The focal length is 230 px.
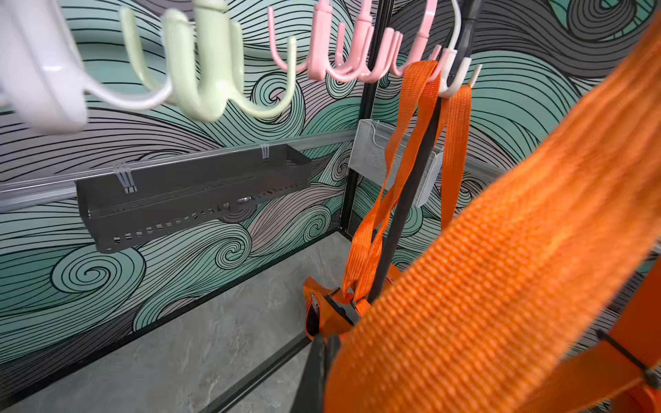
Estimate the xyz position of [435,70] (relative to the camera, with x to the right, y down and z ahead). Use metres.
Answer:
(0.108, -0.130, 0.228)

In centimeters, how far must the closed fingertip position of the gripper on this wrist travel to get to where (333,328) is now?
48.1

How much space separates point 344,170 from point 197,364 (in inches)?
27.86

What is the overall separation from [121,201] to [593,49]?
35.84 inches

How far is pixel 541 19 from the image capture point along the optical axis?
46.1cm

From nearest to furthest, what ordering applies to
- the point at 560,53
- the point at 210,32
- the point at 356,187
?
the point at 210,32 → the point at 560,53 → the point at 356,187

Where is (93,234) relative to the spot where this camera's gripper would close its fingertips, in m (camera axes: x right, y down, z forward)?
(-0.324, -0.020, 0.225)

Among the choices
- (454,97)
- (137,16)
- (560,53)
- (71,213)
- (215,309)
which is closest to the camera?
(454,97)

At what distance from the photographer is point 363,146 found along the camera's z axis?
0.744 metres

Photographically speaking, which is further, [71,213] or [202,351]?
[202,351]

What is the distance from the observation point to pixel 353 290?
0.406 meters

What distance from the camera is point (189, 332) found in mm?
593

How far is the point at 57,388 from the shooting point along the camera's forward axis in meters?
0.475

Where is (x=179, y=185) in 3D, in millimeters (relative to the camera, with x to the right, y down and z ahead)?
(-305, -50, 483)

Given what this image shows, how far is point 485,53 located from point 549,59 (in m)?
0.120

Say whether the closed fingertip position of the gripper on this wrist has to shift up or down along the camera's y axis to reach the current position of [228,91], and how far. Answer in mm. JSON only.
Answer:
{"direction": "up", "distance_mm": 109}

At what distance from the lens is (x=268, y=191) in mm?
492

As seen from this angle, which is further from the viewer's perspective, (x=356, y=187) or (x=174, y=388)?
(x=356, y=187)

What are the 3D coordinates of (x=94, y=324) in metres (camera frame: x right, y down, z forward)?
(-0.527, 0.241, 0.524)

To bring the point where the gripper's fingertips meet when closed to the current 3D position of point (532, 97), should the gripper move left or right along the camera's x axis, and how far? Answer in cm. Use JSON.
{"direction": "right", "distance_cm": 44.8}

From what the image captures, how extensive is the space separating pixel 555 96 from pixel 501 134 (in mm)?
107

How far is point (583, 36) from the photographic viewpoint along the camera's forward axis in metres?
0.431

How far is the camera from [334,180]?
88.5 cm

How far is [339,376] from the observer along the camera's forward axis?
0.067m

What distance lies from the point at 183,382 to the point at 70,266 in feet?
1.044

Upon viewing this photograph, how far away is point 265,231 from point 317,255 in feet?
0.699
